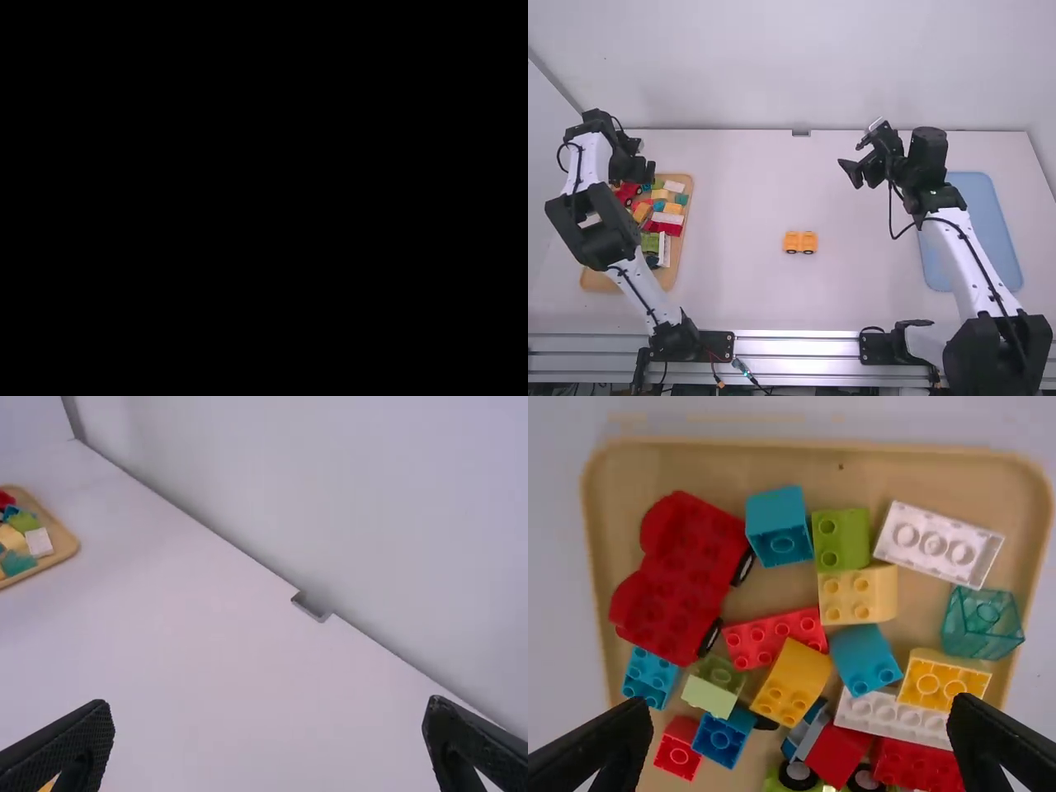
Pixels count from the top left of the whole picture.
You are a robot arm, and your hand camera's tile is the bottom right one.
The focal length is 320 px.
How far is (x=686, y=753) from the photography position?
0.223 meters

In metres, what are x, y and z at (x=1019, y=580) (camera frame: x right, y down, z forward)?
(0.130, -0.010, 0.188)

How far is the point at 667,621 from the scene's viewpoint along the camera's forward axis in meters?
0.189

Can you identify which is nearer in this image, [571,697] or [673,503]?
[673,503]

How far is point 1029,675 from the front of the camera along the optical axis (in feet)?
0.685

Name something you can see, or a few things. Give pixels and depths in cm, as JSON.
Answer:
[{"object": "pale yellow block", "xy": [858, 595], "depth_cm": 18.2}, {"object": "yellow-orange block", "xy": [793, 680], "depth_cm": 19.0}]

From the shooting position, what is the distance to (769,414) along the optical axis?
182mm

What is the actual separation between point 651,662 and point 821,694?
116 mm

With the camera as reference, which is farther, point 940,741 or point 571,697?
point 571,697

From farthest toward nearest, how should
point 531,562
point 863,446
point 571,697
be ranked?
1. point 571,697
2. point 531,562
3. point 863,446

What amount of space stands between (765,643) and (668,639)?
59 mm

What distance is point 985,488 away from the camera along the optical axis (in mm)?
179

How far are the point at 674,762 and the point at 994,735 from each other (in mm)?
221

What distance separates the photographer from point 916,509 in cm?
17.5

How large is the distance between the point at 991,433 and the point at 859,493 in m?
0.076

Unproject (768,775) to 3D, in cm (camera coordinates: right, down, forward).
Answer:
(-2.2, 12.9, 23.2)

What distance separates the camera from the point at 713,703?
20.1 centimetres

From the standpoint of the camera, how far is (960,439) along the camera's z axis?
175 mm
